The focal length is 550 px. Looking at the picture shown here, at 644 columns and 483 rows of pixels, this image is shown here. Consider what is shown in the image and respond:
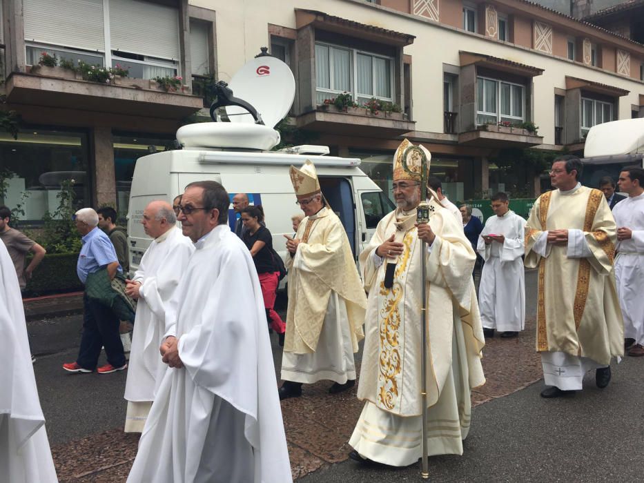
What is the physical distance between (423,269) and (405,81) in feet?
54.6

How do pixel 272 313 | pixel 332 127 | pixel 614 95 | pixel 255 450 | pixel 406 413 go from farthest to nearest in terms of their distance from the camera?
pixel 614 95
pixel 332 127
pixel 272 313
pixel 406 413
pixel 255 450

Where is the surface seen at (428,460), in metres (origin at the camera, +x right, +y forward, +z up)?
(0.68, 3.49, -1.40)

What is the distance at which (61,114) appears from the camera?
12.0 metres

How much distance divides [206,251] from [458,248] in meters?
1.71

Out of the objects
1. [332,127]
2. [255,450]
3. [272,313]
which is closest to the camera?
[255,450]

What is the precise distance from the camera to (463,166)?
21.6m

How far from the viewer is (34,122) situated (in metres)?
11.8

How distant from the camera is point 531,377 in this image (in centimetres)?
521

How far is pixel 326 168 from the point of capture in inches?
343

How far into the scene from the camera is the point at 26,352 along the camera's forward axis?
2.36m

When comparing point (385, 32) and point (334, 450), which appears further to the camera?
point (385, 32)

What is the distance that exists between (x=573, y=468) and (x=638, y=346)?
10.9 feet

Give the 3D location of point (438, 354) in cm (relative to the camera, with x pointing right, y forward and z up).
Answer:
(73, 345, -71)

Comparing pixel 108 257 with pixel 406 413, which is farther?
pixel 108 257

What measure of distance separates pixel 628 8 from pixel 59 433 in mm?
33558

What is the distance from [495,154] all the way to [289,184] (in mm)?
15705

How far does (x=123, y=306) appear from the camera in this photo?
5461 mm

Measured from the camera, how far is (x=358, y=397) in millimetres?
3727

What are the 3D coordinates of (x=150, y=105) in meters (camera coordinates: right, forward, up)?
(-3.85, 12.31, 3.05)

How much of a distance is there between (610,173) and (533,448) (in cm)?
999

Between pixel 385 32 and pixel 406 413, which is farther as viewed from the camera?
pixel 385 32

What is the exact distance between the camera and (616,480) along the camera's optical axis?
10.5 ft
